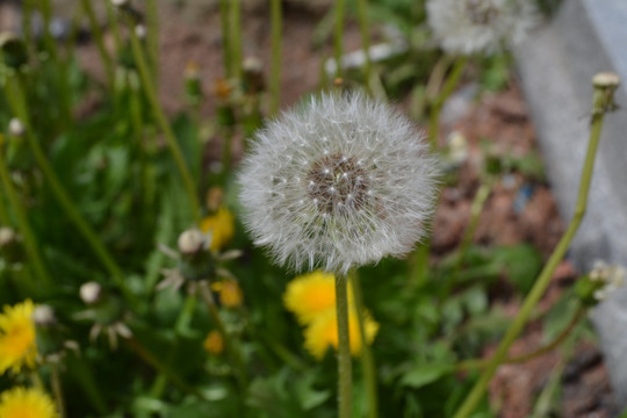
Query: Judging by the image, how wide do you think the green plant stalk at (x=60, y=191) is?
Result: 4mm or so.
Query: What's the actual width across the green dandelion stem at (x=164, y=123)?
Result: I'd estimate 3mm.
